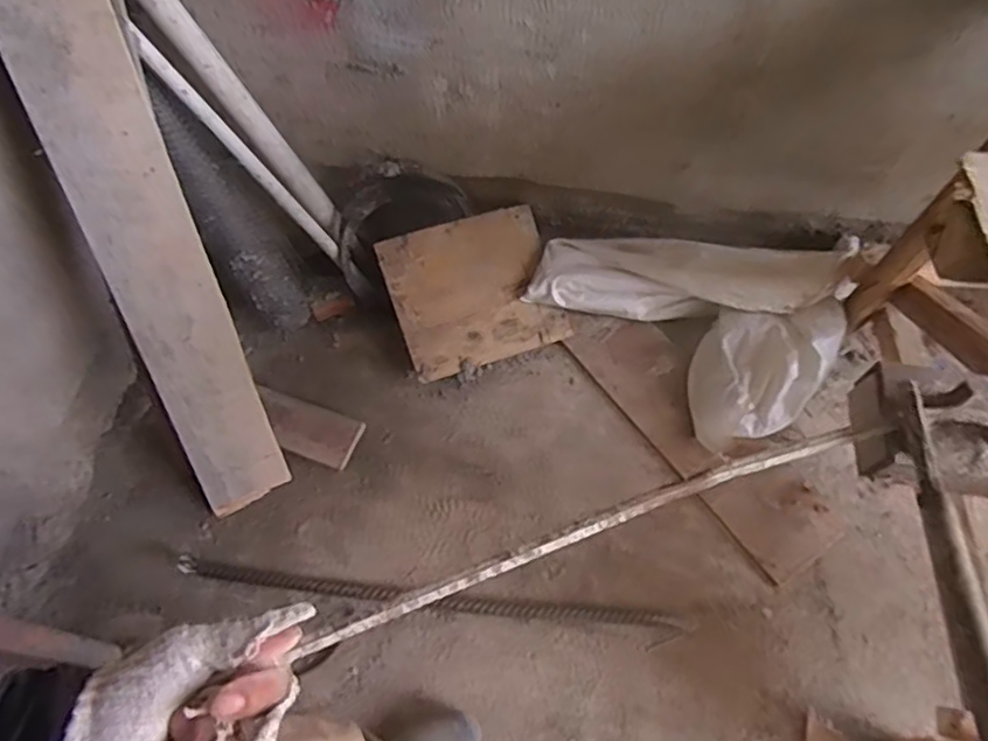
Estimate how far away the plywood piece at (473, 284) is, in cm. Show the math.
Edge pixels: (388, 296), (542, 245)
Real size ~ 37.3 cm
Size in the image = sqrt((542 - 388)**2 + (296 - 245)**2) = 162 px
Focal length ~ 680 px
Depth = focal length * real size / size in the image = 680 * 37.3 / 162 = 156.6 cm
